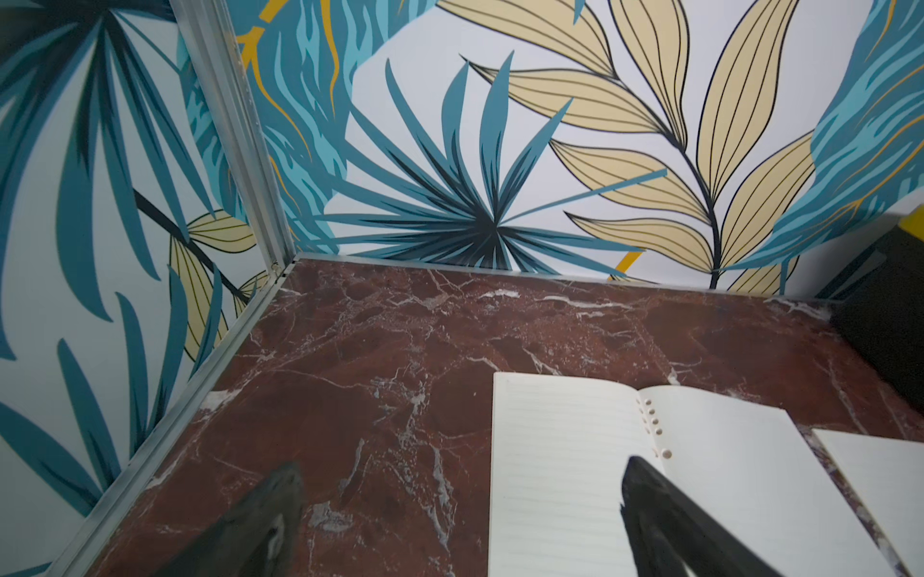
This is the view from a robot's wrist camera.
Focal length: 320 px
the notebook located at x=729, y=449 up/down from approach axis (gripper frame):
7 inches down
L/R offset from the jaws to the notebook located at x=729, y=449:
10 inches to the right
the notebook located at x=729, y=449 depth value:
12 inches
